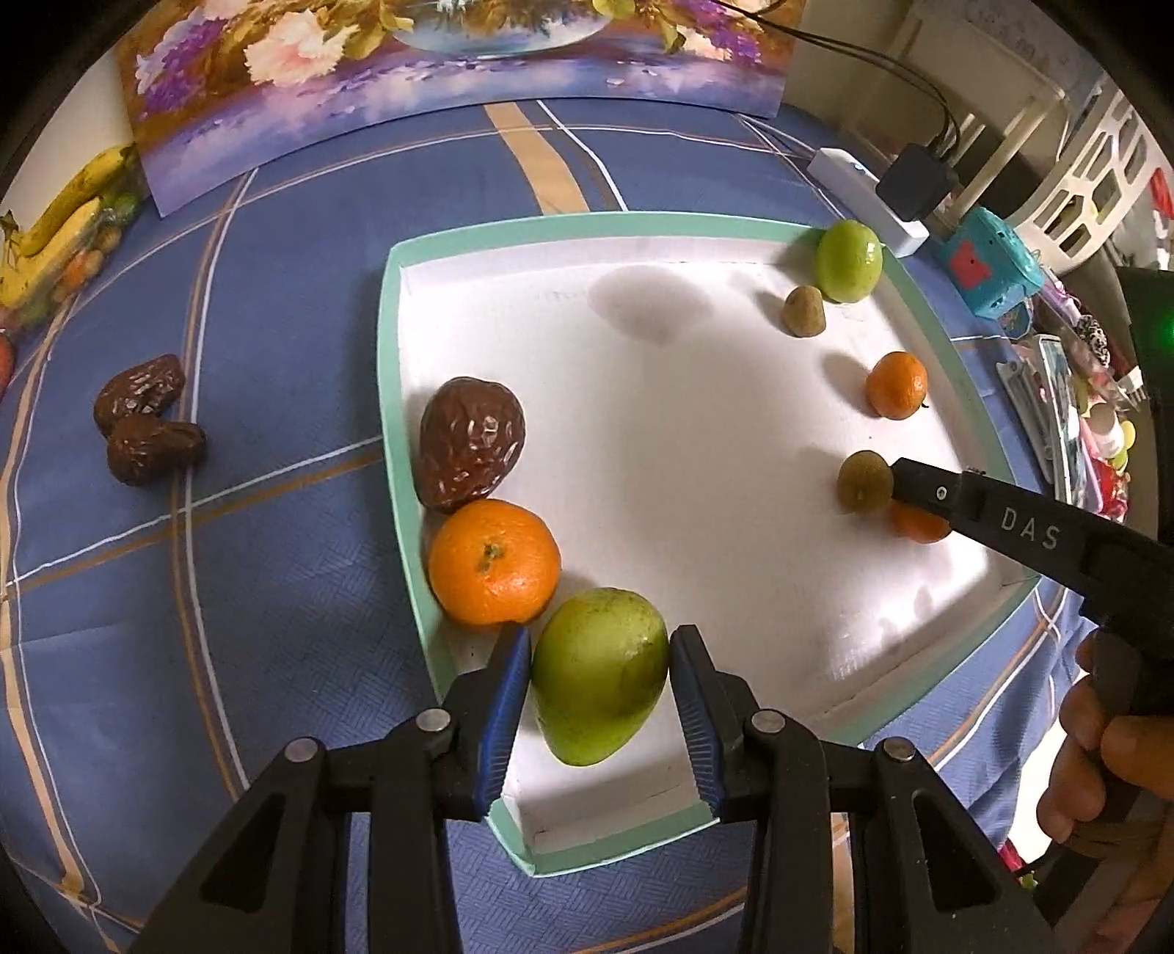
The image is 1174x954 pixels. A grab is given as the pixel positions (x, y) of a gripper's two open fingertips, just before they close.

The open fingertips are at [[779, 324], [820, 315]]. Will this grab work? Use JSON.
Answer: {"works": true}

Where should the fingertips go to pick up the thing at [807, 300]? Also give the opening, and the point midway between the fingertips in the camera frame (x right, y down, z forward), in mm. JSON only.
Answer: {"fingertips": [[766, 268], [834, 376]], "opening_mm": 71, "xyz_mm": [105, -100, 197]}

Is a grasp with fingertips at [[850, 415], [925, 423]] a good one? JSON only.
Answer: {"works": true}

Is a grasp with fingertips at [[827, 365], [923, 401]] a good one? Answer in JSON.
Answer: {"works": true}

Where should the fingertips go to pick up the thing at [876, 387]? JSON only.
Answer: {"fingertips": [[853, 354], [911, 440]]}

